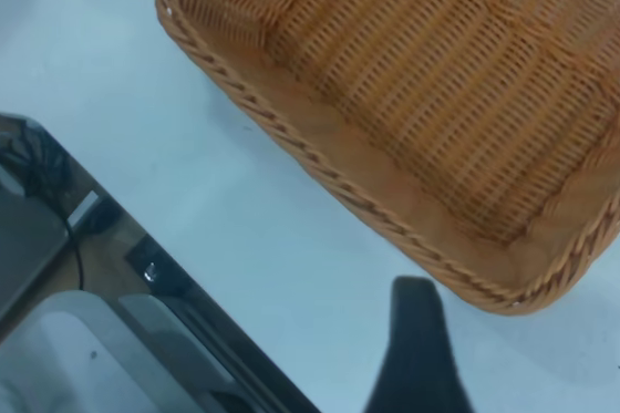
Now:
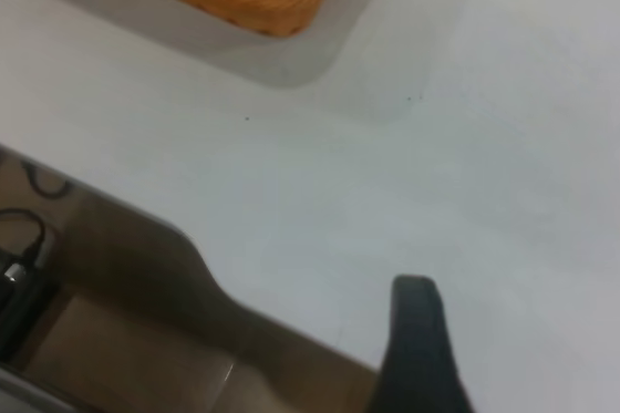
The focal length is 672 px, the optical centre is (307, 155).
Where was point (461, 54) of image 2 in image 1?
out of view
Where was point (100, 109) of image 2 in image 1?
[293, 276]
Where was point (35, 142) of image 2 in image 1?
[230, 294]
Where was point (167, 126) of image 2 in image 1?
[352, 316]
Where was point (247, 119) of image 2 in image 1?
hidden
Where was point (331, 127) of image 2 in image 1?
[521, 373]
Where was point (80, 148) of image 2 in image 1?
[267, 313]
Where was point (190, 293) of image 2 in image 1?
hidden
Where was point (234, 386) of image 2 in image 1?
hidden
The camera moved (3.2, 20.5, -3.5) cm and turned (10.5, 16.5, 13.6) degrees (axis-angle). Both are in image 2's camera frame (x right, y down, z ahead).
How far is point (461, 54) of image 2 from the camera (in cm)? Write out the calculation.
In image 1: out of view, so can't triangulate
Depth ≈ 46.3 cm
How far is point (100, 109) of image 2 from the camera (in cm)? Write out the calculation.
In image 1: (293, 276)
Lens distortion: small
Corrected for the turn = (293, 276) rotated by (-10.5, -16.5, -13.6) degrees = (136, 441)
Shift in y = 441 − 109 = 332 px
Pixels from centre = 441 − 155 = 286 px
Depth = (focal length × move down − pixels from centre × move ahead) ÷ shift = (672 × 20.5 − 286 × (-3.5)) ÷ 332 = (13776 − (-1001)) ÷ 332 = 14777 ÷ 332 = 44.5 cm
